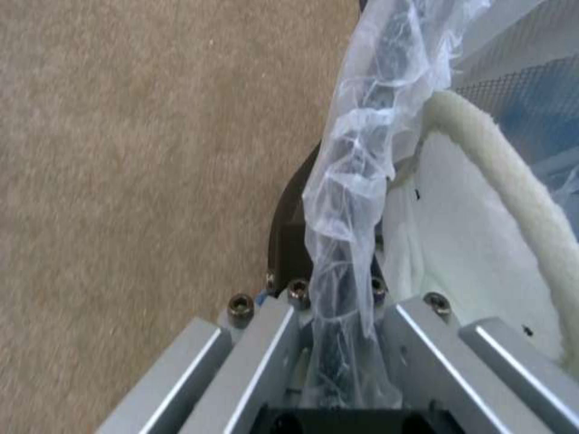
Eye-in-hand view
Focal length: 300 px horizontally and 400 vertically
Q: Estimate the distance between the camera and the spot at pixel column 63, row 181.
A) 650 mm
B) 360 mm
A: B) 360 mm
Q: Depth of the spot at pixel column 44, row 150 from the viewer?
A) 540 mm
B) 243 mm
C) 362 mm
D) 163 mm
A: C) 362 mm
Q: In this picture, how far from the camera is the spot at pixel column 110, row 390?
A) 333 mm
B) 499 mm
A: A) 333 mm
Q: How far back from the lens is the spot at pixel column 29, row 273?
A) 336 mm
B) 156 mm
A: A) 336 mm
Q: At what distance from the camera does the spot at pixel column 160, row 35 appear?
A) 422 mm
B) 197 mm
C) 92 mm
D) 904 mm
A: A) 422 mm
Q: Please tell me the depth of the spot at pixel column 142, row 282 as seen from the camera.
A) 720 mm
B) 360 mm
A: B) 360 mm
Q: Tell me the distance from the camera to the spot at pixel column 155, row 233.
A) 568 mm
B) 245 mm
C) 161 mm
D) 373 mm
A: D) 373 mm
